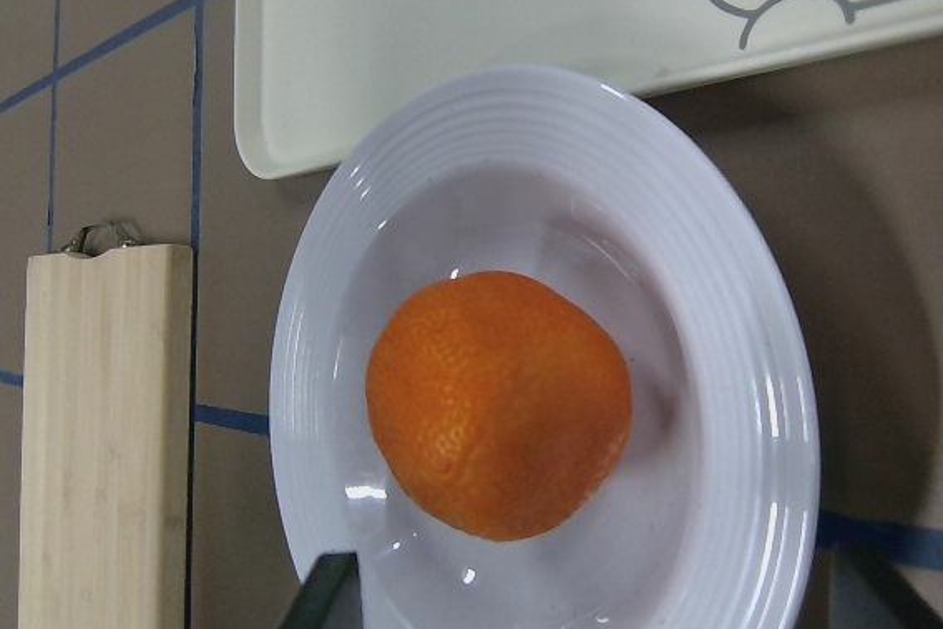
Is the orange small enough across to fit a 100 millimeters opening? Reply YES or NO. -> YES.
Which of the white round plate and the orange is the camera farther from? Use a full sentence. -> As for the white round plate and the orange, the farther away is the white round plate.
